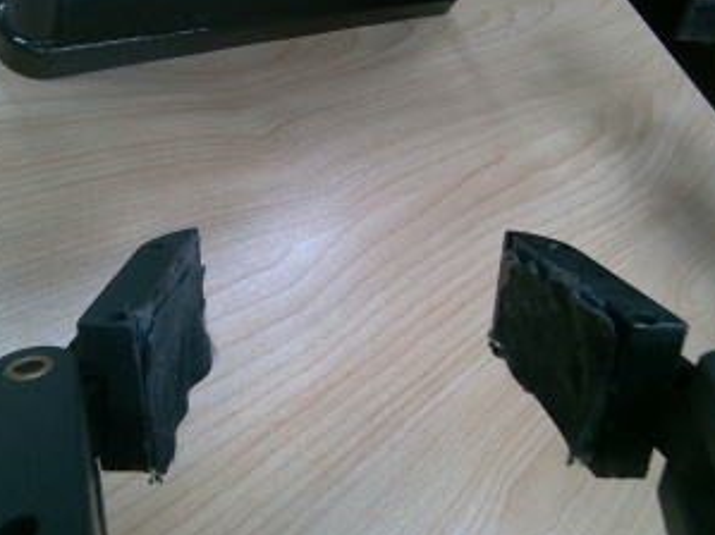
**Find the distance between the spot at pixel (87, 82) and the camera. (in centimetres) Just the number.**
17.4

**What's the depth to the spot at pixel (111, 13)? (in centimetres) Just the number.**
17.9

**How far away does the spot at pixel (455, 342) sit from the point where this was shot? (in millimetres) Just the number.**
219

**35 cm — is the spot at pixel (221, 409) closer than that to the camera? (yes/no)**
yes

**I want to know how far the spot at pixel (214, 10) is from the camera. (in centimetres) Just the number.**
20.9

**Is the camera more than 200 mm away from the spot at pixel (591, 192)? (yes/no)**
yes

